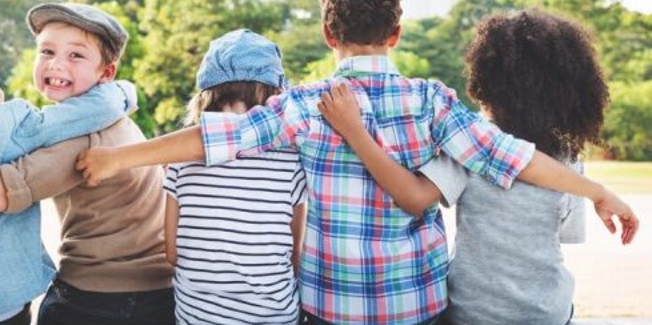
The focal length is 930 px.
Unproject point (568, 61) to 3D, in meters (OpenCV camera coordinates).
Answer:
(0.64, -0.27, 2.50)

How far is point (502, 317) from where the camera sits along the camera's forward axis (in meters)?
2.44

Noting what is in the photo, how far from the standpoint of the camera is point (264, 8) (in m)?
25.3

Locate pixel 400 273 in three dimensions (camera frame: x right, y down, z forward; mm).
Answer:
(189, 283, 2383)

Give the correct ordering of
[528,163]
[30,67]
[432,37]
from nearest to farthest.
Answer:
1. [528,163]
2. [30,67]
3. [432,37]

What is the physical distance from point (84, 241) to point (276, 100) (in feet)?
2.08

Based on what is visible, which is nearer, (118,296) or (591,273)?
(118,296)

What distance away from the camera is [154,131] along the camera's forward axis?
79.1 feet

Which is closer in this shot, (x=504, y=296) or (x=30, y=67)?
(x=504, y=296)

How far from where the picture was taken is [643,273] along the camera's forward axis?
8400 millimetres

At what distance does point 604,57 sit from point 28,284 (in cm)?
2325

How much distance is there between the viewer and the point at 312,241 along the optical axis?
240 centimetres

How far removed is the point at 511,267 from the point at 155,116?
22.3 metres

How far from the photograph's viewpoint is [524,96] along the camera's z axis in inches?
98.0

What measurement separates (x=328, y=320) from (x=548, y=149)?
0.73 metres

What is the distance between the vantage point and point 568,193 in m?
2.43

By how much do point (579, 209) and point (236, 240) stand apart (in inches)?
36.6

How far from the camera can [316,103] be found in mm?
2358

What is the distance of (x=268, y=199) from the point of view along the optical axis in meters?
2.33

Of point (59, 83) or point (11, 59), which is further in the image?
point (11, 59)

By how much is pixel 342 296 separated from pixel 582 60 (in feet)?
2.96

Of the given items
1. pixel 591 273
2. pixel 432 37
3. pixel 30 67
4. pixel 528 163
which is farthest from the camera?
pixel 432 37

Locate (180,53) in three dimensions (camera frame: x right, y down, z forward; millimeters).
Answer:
(-3728, -2788, 23755)
